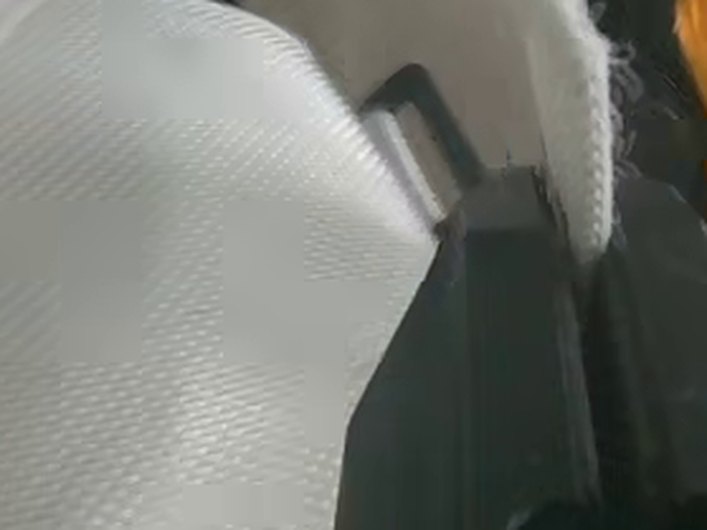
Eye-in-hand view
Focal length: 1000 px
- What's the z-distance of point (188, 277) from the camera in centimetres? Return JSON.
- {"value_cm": 10.6}
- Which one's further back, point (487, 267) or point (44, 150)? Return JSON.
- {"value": "point (44, 150)"}
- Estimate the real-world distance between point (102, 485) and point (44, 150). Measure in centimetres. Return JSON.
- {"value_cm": 3.2}
